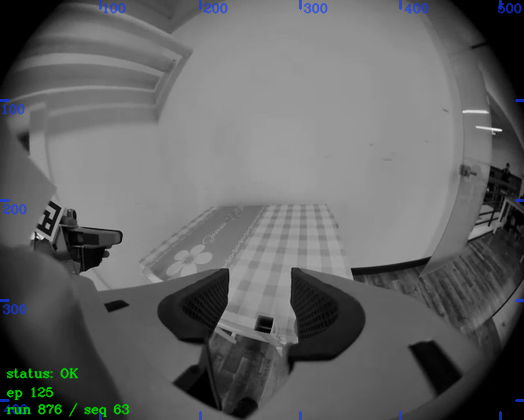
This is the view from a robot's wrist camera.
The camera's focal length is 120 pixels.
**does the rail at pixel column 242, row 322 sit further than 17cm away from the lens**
Yes

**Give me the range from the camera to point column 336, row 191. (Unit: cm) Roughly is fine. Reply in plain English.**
It's about 66cm away.

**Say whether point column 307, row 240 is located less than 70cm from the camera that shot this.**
Yes

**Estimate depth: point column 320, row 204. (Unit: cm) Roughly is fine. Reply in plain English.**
65cm, roughly.

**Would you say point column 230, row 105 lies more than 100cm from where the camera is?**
No

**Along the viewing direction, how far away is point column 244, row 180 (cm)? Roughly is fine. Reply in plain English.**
It's about 80cm away.

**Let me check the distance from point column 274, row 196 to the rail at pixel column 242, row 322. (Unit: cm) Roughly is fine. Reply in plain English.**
About 67cm apart.

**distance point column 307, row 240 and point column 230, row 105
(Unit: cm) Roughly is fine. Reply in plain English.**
approx 84cm

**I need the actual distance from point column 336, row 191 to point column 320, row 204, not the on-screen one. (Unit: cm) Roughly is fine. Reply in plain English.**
roughly 14cm

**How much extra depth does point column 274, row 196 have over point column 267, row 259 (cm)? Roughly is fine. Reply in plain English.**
About 42cm further away.

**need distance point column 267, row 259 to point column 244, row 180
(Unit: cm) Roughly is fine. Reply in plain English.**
Just about 56cm.

